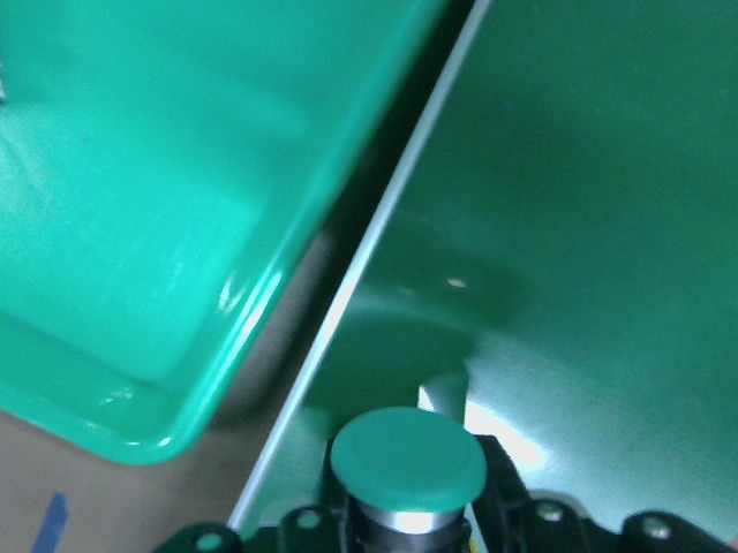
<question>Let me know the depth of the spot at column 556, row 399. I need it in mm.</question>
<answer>That's 156 mm.</answer>
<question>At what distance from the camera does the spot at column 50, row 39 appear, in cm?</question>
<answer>Approximately 18.9 cm.</answer>
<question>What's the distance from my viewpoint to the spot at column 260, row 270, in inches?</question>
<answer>It's roughly 7.8 in from the lens.</answer>
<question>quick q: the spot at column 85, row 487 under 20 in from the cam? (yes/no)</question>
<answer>yes</answer>
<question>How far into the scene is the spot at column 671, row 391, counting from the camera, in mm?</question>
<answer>About 155 mm from the camera.</answer>
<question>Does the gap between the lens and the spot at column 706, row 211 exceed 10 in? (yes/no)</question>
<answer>no</answer>
